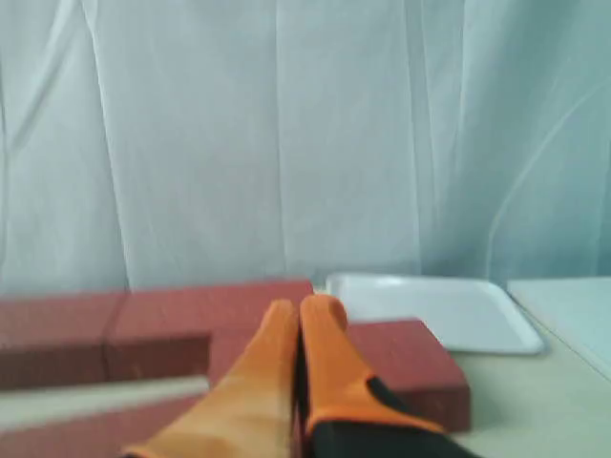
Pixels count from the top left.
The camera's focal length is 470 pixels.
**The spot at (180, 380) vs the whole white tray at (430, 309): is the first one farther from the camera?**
No

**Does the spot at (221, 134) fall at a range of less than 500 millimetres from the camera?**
No

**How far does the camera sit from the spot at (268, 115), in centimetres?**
Maybe 67.2 centimetres.

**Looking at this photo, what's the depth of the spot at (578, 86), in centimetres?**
Roughly 70.0 centimetres.

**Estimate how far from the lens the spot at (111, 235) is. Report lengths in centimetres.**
Looks like 71.1 centimetres.

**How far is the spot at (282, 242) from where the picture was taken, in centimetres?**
Roughly 73.2 centimetres from the viewpoint.

